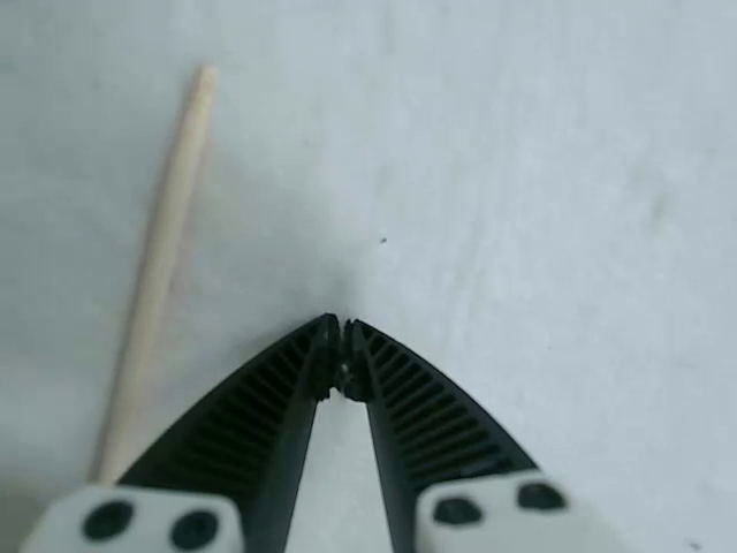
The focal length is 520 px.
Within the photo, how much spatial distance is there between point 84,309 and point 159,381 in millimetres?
26

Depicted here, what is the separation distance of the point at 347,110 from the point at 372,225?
0.03 m

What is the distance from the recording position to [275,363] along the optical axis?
0.362 feet

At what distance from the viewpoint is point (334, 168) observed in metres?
0.14

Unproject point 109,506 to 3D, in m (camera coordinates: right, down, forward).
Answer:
(-0.039, 0.033, 0.074)

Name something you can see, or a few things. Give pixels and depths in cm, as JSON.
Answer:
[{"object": "single chopstick", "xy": [156, 265], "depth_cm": 12.8}]

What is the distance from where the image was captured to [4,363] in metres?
0.13

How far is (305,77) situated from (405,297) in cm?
6.5

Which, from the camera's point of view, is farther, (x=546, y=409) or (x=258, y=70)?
(x=546, y=409)

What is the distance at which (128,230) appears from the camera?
0.13 metres

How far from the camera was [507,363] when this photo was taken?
168mm

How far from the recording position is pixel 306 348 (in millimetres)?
120

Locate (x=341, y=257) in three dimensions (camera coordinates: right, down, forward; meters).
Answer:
(-0.011, -0.005, 0.143)

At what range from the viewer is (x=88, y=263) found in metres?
0.12

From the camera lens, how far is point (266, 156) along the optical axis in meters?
0.13

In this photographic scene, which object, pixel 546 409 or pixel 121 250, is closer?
pixel 121 250

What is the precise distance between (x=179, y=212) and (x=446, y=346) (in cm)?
8.5
